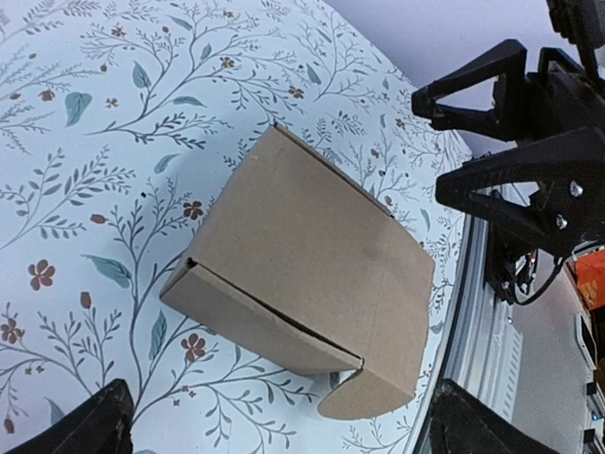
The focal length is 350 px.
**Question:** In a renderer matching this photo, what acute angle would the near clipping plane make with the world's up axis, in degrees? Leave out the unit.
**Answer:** 48

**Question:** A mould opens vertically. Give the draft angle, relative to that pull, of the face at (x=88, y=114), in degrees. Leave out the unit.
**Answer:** 90

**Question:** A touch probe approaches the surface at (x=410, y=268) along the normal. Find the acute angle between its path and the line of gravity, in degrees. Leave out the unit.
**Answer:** 6

